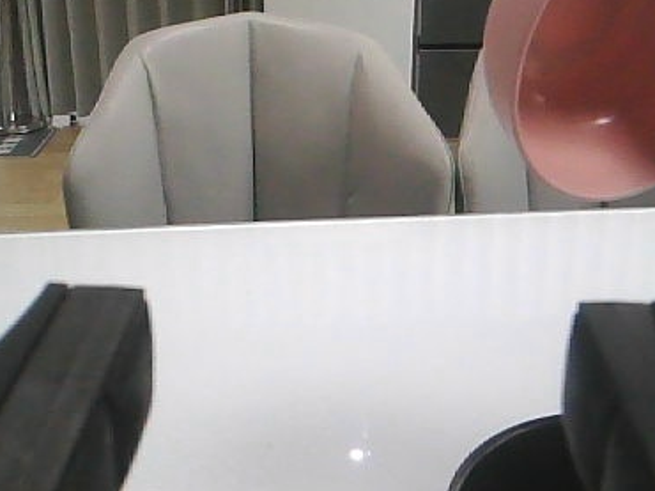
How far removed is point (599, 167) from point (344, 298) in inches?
16.34

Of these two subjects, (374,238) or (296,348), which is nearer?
(296,348)

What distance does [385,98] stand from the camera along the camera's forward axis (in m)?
1.137

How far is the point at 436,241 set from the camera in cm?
86.4

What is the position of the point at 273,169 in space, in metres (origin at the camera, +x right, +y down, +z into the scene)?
(-0.074, -0.104, 1.188)

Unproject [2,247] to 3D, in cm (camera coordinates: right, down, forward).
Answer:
(-30.6, 0.0, 84.2)

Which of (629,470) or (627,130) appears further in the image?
(627,130)

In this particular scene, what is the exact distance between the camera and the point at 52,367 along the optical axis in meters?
0.102

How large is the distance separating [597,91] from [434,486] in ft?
0.857

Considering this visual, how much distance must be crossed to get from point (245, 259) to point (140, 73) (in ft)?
1.331

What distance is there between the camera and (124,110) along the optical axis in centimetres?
108.3

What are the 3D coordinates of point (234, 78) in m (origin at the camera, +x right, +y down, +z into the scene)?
(-0.126, -0.225, 1.165)

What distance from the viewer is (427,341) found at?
2.253 feet

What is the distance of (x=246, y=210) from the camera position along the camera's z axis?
3.930ft

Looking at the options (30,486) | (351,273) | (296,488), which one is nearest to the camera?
(30,486)

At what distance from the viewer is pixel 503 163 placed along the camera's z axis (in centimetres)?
115.7

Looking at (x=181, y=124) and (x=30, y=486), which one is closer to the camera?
(x=30, y=486)

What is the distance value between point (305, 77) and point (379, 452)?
705mm

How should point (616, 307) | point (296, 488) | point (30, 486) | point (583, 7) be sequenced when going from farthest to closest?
1. point (296, 488)
2. point (583, 7)
3. point (616, 307)
4. point (30, 486)

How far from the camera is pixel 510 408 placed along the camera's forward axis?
0.603 meters

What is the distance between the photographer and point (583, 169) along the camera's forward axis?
353 millimetres

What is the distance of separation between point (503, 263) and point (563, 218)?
0.145m

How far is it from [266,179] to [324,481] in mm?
703
